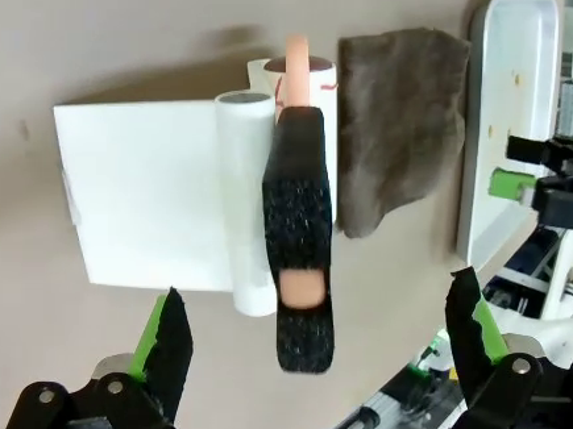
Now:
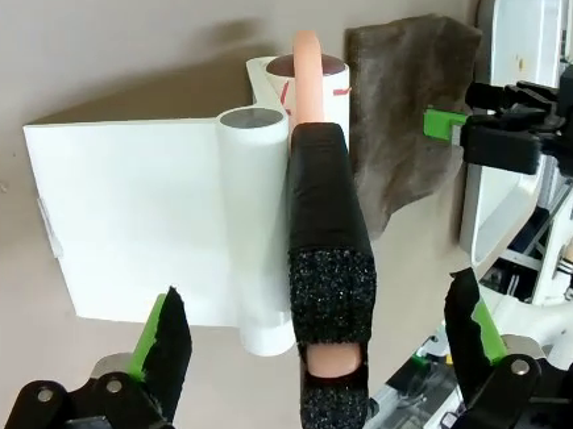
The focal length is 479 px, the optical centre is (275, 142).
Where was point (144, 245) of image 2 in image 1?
[152, 213]
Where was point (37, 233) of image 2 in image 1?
[59, 202]
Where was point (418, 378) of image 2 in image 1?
[418, 390]
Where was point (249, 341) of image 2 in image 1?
[241, 302]
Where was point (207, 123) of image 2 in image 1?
[208, 104]
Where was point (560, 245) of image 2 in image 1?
[568, 267]
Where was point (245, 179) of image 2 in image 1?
[238, 149]
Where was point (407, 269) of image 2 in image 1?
[403, 271]
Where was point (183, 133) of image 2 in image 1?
[188, 113]
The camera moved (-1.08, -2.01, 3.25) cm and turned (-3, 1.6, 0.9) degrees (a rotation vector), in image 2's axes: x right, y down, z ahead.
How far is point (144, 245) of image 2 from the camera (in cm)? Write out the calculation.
Same point in image 1: (152, 213)
Lens distortion: small
With the camera's turn undone = (152, 213) rotated by (3, -1.6, -0.9) degrees = (139, 190)
Parallax in y = 190 - 245 = -55 px
Pixels from centre = 190 - 142 = 48 px
Depth = (focal length * move down - pixels from centre * move ahead) / parallax = (479 * (-2.01) - 48 * 3.25) / (-55) = (-962.79 - 156) / (-55) = -1118.79 / (-55) = 20.3 cm
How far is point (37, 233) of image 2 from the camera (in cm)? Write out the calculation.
Same point in image 1: (59, 202)
Lens distortion: too large to triangulate
Depth: about 19.8 cm
